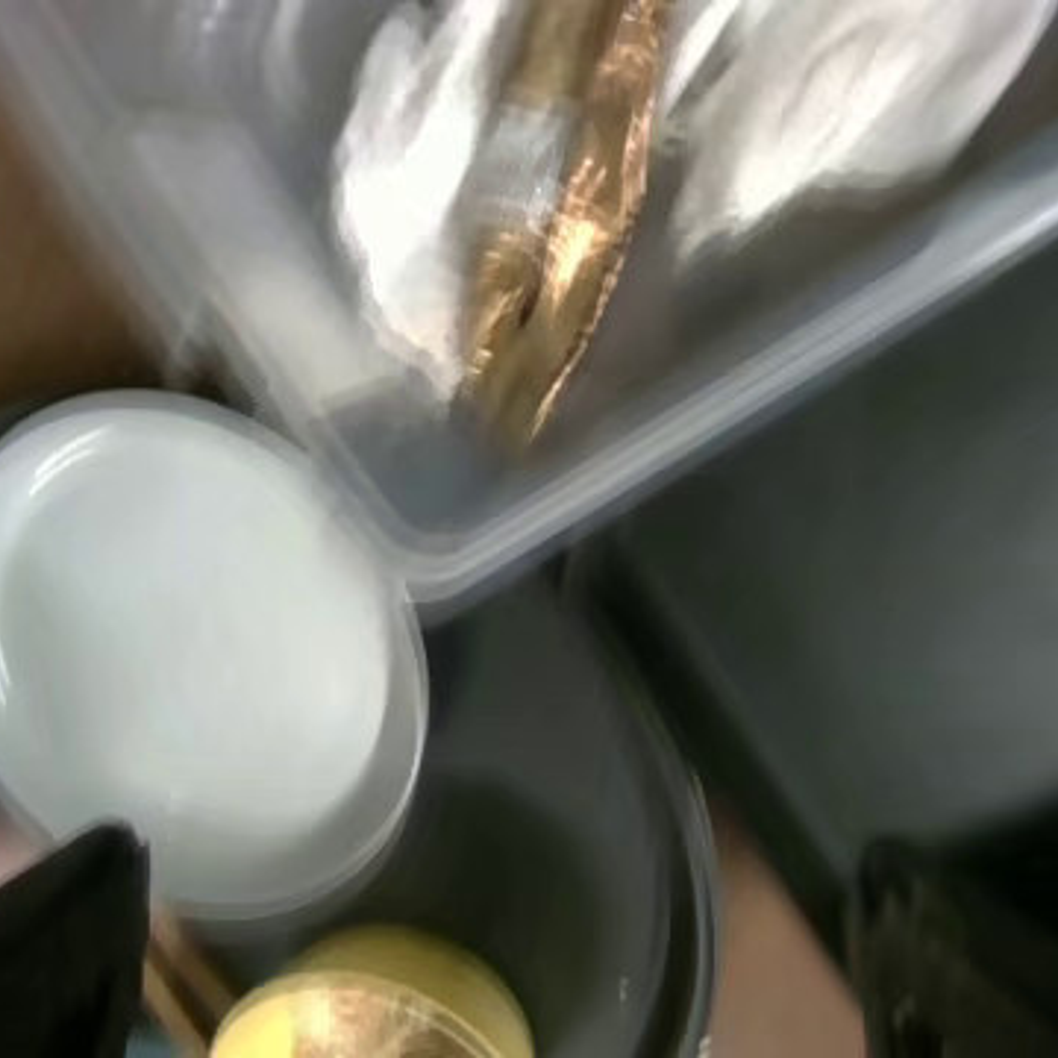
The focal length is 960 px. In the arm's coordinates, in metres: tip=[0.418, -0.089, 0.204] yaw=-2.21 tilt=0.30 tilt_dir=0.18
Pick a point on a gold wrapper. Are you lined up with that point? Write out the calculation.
Gold wrapper: pixel (548, 265)
Spot straight below the gripper: (646, 494)
Offset right in the picture ≈ -0.027 m
Offset up in the picture ≈ 0.066 m
Picture right, in the arm's axes = (cos(yaw), sin(yaw)) = (cos(-2.21), sin(-2.21)) = (-0.597, -0.803)
Picture up, in the arm's axes = (-sin(yaw), cos(yaw)) = (0.803, -0.597)
Move = offset right · picture right + offset up · picture up = -0.027 · (-0.597, -0.803) + 0.066 · (0.803, -0.597) = (0.069, -0.018) m
New position = tip + move = (0.418, -0.089) + (0.069, -0.018) = (0.487, -0.107) m
Length of the move = √(0.069² + (-0.018)²) = 0.071 m
Lined up (within 0.02 m)? 0.071 ≥ 0.02, so no
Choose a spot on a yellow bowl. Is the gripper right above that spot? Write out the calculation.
Yellow bowl: pixel (386, 994)
Spot straight below the gripper: (646, 494)
Offset right in the picture ≈ -0.075 m
Offset up in the picture ≈ -0.163 m
Picture right, in the arm's axes = (cos(yaw), sin(yaw)) = (cos(-2.21), sin(-2.21)) = (-0.597, -0.803)
Picture up, in the arm's axes = (-sin(yaw), cos(yaw)) = (0.803, -0.597)
Move = offset right · picture right + offset up · picture up = -0.075 · (-0.597, -0.803) + (-0.163) · (0.803, -0.597) = (-0.086, 0.158) m
New position = tip + move = (0.418, -0.089) + (-0.086, 0.158) = (0.332, 0.069) m
Length of the move = √((-0.086)² + 0.158²) = 0.180 m
Lined up (within 0.02 m)? 0.180 ≥ 0.02, so no
